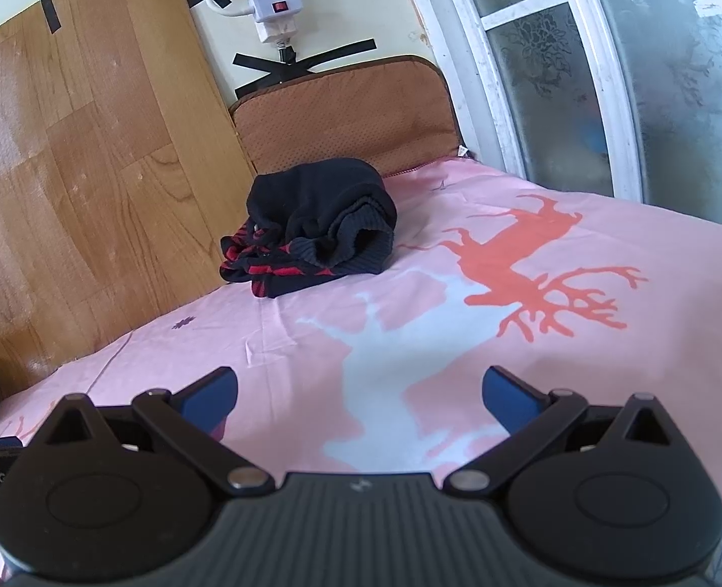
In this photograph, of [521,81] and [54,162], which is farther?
[521,81]

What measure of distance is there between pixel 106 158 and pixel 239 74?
19.7 centimetres

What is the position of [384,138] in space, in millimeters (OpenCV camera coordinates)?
(32, -202, 462)

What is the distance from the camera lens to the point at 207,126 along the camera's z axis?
0.39 metres

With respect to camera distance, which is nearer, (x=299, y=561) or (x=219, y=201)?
(x=299, y=561)

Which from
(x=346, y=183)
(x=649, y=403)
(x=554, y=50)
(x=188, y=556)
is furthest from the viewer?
(x=554, y=50)

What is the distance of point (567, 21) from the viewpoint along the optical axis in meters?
0.36

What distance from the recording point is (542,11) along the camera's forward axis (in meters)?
0.38

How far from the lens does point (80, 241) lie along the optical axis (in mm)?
379

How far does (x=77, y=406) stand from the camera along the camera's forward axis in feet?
0.21

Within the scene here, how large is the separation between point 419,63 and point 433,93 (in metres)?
0.05

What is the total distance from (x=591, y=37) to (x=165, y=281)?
63.2 centimetres

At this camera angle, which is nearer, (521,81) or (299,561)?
(299,561)

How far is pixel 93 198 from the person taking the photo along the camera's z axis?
1.216 ft

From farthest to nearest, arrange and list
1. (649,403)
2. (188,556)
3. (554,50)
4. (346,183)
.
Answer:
(554,50) > (346,183) > (649,403) > (188,556)

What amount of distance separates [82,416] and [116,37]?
0.49 metres

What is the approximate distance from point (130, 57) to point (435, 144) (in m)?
0.43

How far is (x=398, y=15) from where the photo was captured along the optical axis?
0.43 metres

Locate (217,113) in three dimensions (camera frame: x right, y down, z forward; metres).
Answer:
(-0.173, -0.215, 0.389)

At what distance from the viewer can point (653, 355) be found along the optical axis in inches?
5.35

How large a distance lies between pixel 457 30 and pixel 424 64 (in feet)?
0.34

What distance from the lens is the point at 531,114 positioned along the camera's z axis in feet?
1.63

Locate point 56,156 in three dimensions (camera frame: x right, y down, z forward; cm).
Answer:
(-38.8, -17.0, 33.4)
